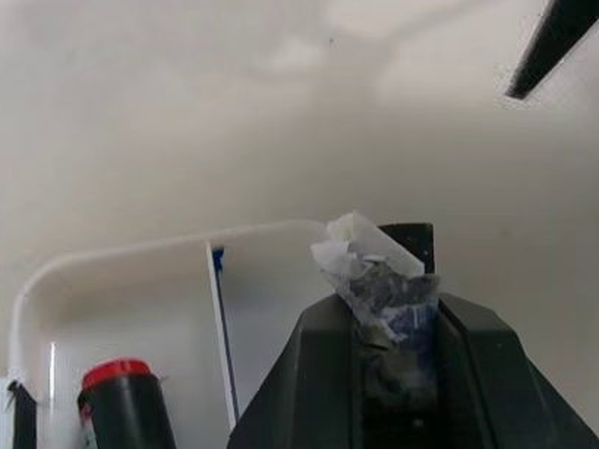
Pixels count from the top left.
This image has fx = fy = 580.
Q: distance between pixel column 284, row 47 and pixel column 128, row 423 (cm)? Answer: Roughly 14.9 centimetres.
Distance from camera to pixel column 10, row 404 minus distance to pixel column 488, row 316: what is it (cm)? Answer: Roughly 5.9 centimetres.
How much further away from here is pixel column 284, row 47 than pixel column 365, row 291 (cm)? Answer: Roughly 13.6 centimetres.
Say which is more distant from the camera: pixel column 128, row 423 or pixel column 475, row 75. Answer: Pixel column 475, row 75.
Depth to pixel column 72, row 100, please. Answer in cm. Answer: Roughly 21.2 centimetres.
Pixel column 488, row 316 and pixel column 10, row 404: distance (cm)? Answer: Roughly 11.6 centimetres.
